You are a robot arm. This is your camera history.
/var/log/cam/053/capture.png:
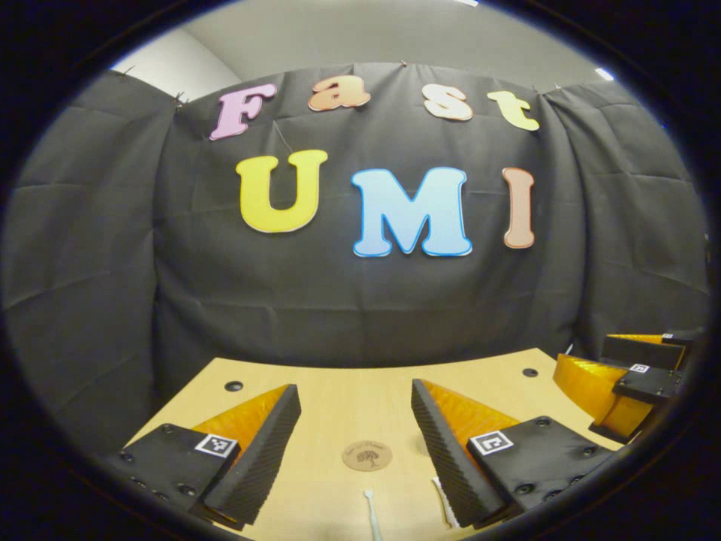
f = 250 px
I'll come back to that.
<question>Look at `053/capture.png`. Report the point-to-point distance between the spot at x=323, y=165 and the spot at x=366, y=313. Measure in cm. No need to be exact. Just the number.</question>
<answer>49</answer>
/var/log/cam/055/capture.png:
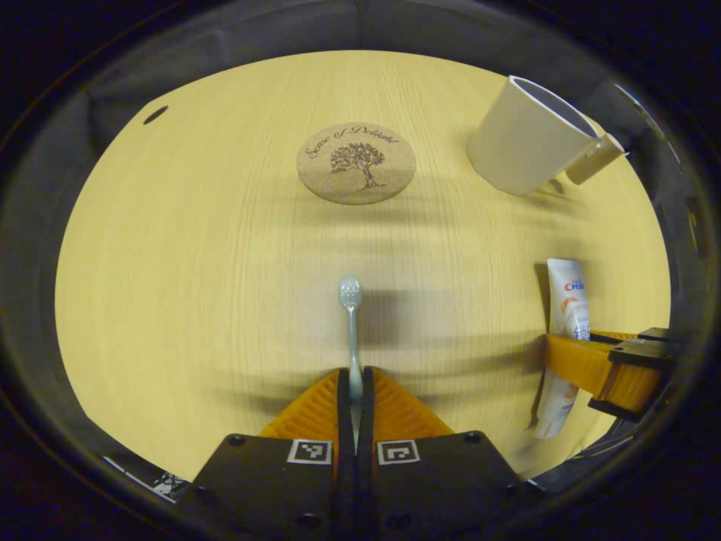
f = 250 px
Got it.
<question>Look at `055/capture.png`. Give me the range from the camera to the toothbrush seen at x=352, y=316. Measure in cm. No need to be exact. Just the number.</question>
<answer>15</answer>
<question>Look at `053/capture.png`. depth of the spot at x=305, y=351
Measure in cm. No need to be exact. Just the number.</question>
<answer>67</answer>
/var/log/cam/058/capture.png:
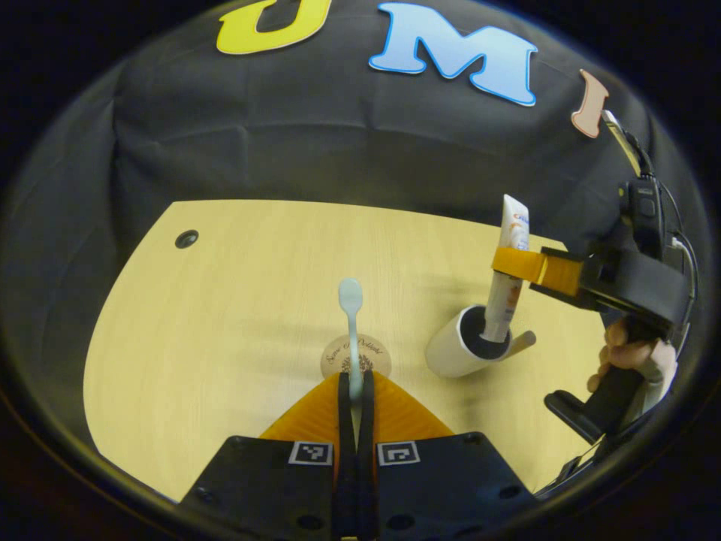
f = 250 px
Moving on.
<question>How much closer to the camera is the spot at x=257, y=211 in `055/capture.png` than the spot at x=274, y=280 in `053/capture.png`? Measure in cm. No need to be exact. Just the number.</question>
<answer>49</answer>
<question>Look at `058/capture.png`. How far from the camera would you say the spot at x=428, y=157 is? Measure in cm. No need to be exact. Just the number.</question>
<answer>58</answer>
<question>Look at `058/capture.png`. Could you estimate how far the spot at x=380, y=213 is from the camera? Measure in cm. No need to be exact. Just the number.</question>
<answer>55</answer>
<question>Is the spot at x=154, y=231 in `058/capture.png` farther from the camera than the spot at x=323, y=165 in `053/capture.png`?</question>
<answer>No.</answer>
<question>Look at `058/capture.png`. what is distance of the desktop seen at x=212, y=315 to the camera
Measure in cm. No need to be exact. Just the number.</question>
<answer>32</answer>
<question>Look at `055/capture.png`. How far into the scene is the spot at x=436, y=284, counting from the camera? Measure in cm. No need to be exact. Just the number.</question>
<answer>16</answer>
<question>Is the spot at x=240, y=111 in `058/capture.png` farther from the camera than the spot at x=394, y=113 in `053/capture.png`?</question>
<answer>No.</answer>
